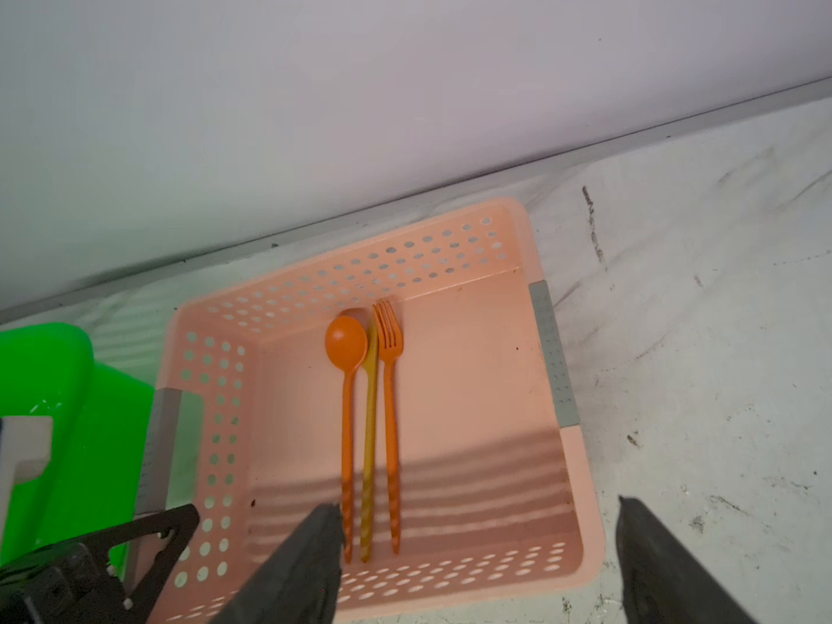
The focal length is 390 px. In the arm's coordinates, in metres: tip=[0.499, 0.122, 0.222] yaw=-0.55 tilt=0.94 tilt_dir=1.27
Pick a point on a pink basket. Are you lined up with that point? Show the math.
Pink basket: pixel (500, 514)
Where the gripper would land, going straight down: (558, 499)
Gap right in the image ≈ -0.040 m
Gap up in the image ≈ -0.009 m
Image right, in the arm's axes = (cos(yaw), sin(yaw)) = (cos(-0.55), sin(-0.55)) = (0.853, -0.523)
Image up, in the arm's axes = (-sin(yaw), cos(yaw)) = (0.523, 0.853)
Move = gap right · image right + gap up · image up = -0.040 · (0.853, -0.523) + (-0.009) · (0.523, 0.853) = (-0.039, 0.013) m
New position = tip + move = (0.499, 0.122) + (-0.039, 0.013) = (0.460, 0.135) m
Distance to move = √((-0.039)² + 0.013²) = 0.041 m
Lined up (within 0.02 m)? 0.041 ≥ 0.02, so no
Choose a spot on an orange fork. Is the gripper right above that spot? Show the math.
Orange fork: pixel (384, 313)
Where the gripper would land, going straight down: (558, 499)
Gap right in the image ≈ -0.134 m
Gap up in the image ≈ 0.137 m
Image right, in the arm's axes = (cos(yaw), sin(yaw)) = (cos(-0.55), sin(-0.55)) = (0.853, -0.523)
Image up, in the arm's axes = (-sin(yaw), cos(yaw)) = (0.523, 0.853)
Move = gap right · image right + gap up · image up = -0.134 · (0.853, -0.523) + 0.137 · (0.523, 0.853) = (-0.043, 0.187) m
New position = tip + move = (0.499, 0.122) + (-0.043, 0.187) = (0.456, 0.309) m
Distance to move = √((-0.043)² + 0.187²) = 0.192 m
Lined up (within 0.02 m)? 0.192 ≥ 0.02, so no
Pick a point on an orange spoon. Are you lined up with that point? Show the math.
Orange spoon: pixel (346, 338)
Where the gripper would land, going straight down: (558, 499)
Gap right in the image ≈ -0.160 m
Gap up in the image ≈ 0.114 m
Image right, in the arm's axes = (cos(yaw), sin(yaw)) = (cos(-0.55), sin(-0.55)) = (0.853, -0.523)
Image up, in the arm's axes = (-sin(yaw), cos(yaw)) = (0.523, 0.853)
Move = gap right · image right + gap up · image up = -0.160 · (0.853, -0.523) + 0.114 · (0.523, 0.853) = (-0.077, 0.181) m
New position = tip + move = (0.499, 0.122) + (-0.077, 0.181) = (0.422, 0.303) m
Distance to move = √((-0.077)² + 0.181²) = 0.197 m
Lined up (within 0.02 m)? 0.197 ≥ 0.02, so no
